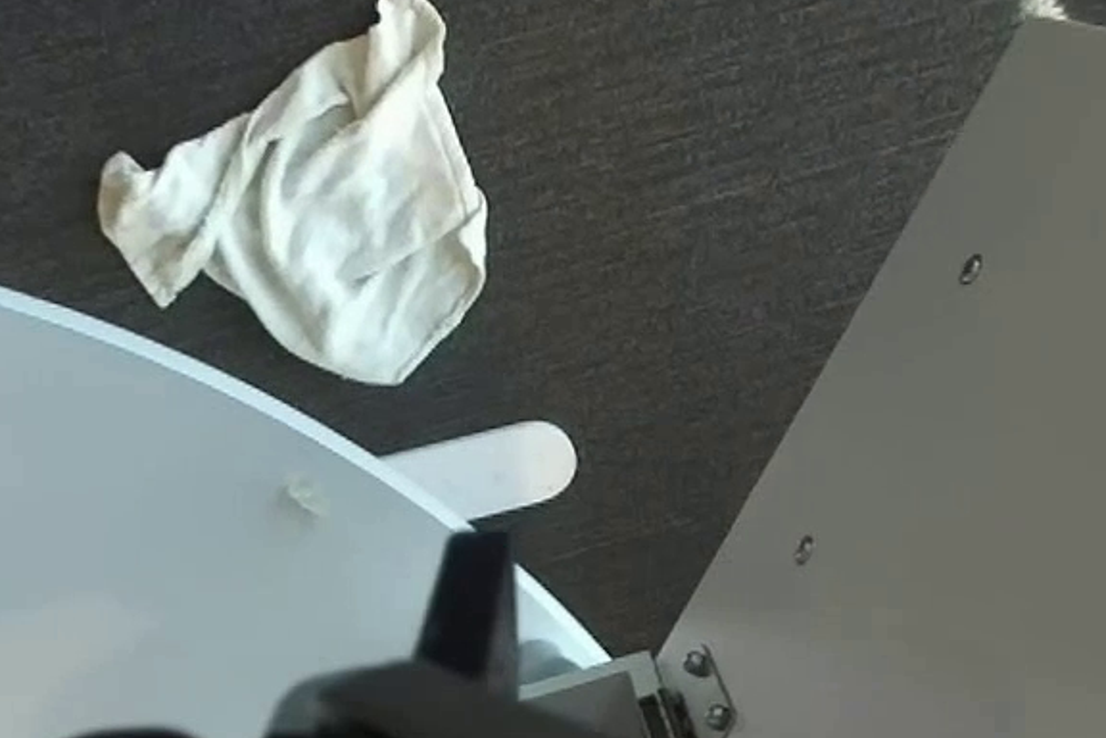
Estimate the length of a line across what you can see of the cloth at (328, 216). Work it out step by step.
Real span ≈ 27.3 cm
Edges: (259, 104), (419, 364)
Apparent span = √((419 - 259)² + (364 - 104)²) = 305 px
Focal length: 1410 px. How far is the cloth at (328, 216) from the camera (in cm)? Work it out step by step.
Distance from the camera = focal length × real span / apparent span = 1410 × 27.3 / 305 = 126.2 cm
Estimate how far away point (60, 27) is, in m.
1.172
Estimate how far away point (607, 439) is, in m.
1.395
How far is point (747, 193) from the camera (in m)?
1.332
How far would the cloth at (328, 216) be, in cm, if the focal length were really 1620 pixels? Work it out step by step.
Distance from the camera = focal length × real span / apparent span = 1620 × 27.3 / 305 = 145.0 cm
